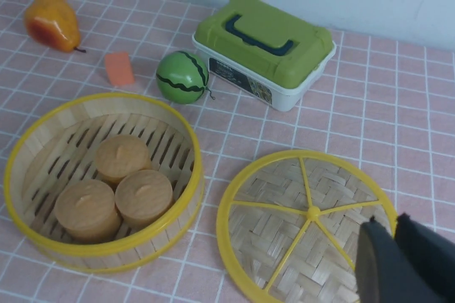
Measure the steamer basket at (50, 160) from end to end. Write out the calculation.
True size ≈ 22.0 cm
Opposite edges: (4, 195), (202, 170)
Size in pixels = √((202 − 4)² + (195 − 170)²) = 200 px
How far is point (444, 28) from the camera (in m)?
0.670
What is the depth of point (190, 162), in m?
0.486
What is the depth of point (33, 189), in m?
0.465
